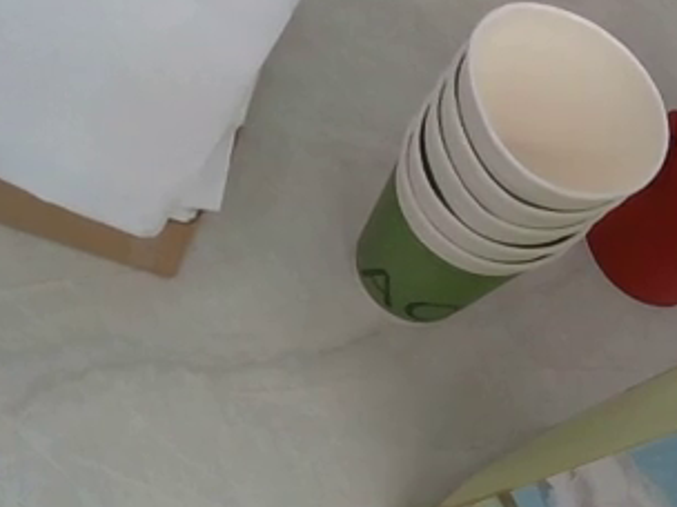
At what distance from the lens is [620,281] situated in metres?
0.505

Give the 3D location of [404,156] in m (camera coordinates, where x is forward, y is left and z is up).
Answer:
(0.365, -0.028, 0.041)

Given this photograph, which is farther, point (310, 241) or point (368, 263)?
point (310, 241)

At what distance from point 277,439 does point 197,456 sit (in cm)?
3.7

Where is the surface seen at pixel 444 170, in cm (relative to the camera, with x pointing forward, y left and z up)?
(33.4, -4.1, 3.2)

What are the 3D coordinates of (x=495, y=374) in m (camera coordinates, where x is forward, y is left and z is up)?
(0.460, -0.084, -0.065)

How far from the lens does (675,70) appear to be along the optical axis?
2.001 feet

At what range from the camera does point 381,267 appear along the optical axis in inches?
16.41

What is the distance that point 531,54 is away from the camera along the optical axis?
1.152ft

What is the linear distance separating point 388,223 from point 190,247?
105 mm

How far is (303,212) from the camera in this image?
0.467m

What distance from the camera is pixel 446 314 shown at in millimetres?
435

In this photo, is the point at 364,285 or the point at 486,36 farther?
the point at 364,285

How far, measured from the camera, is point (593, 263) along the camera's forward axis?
513 mm

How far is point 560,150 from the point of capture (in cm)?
38.2

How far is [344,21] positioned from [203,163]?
182 millimetres

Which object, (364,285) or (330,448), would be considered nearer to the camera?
(330,448)

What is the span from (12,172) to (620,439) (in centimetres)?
25.4

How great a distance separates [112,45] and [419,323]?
0.655ft

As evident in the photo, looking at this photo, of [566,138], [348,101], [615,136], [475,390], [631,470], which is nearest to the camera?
[631,470]

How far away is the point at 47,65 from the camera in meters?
0.387

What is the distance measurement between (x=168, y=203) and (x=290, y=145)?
122 mm

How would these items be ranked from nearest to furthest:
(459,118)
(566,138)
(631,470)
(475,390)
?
(631,470) → (459,118) → (566,138) → (475,390)
